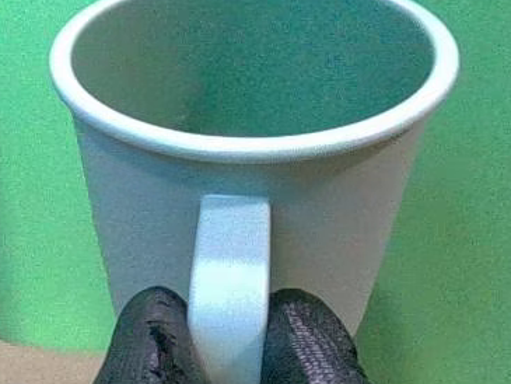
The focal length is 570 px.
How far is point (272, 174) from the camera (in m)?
0.090
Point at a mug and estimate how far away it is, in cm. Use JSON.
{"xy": [251, 105], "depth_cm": 16.0}
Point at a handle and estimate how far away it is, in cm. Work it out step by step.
Location: (231, 254)
Edges: (187, 319), (264, 323)
Size in the image = √((264 − 187)² + (323 − 319)²) = 77 px
Real size ≈ 1.1 cm
Depth = focal length × real size ÷ size in the image = 570 × 1.1 ÷ 77 = 8.1 cm
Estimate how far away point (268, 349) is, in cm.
7.7
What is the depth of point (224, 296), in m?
0.081
